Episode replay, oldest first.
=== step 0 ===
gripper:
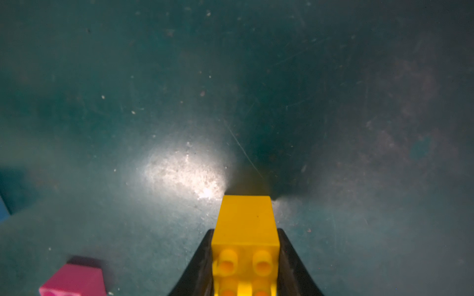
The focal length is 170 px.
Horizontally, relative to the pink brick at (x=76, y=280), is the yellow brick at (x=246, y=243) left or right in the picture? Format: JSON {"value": "right"}
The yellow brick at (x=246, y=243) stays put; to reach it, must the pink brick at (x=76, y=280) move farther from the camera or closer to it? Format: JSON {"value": "closer"}
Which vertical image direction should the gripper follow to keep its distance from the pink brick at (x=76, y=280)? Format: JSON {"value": "up"}
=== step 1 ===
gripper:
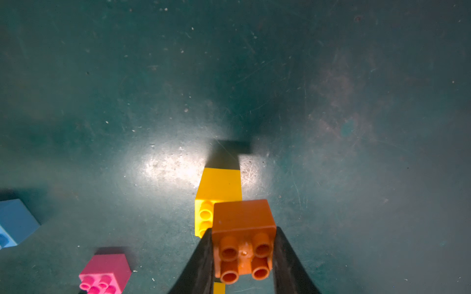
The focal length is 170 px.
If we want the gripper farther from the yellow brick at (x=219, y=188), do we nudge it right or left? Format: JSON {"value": "right"}
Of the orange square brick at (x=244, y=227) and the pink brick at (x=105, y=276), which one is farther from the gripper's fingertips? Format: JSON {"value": "pink brick"}
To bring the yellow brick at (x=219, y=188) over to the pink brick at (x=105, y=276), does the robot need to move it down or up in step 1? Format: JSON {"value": "down"}
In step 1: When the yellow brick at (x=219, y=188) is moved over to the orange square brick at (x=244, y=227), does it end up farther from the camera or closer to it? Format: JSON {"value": "closer"}
